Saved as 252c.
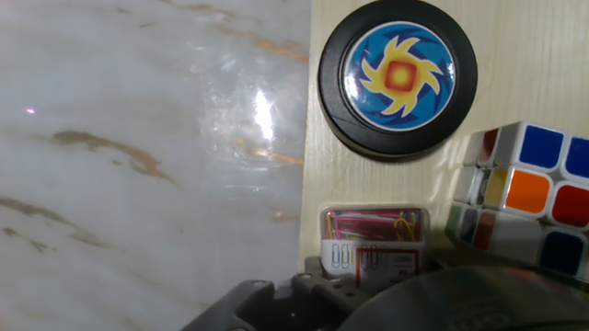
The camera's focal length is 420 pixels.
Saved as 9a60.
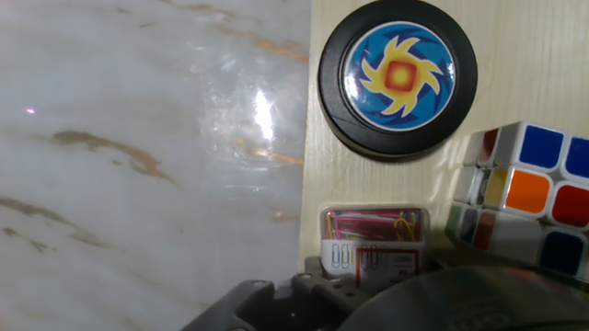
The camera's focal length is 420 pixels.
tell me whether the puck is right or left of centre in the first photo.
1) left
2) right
2)

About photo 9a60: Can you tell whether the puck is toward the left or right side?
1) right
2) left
1)

